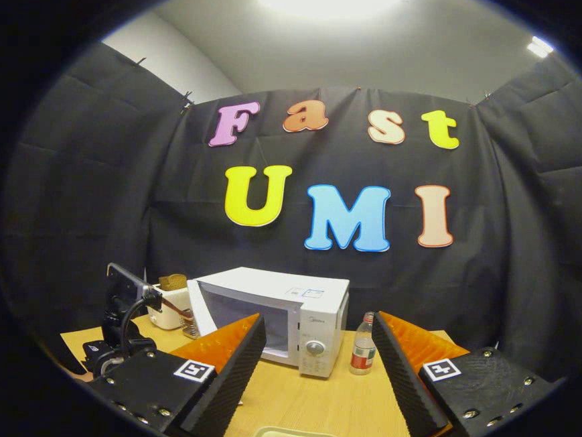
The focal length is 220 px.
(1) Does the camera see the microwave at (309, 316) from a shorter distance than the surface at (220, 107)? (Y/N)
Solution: Y
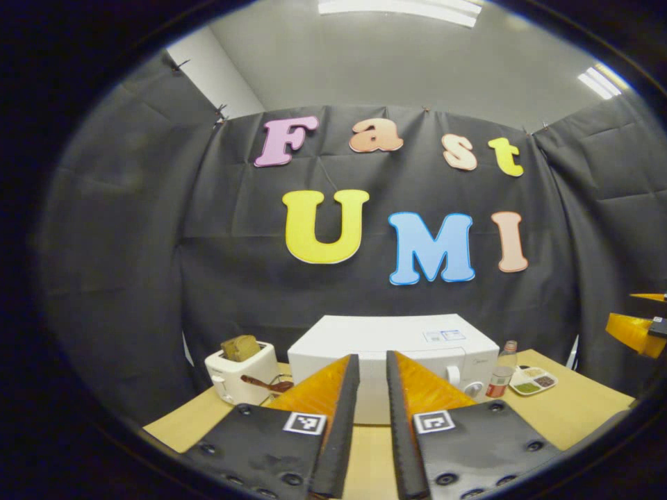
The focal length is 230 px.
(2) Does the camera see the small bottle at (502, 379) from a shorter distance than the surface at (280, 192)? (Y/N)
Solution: Y
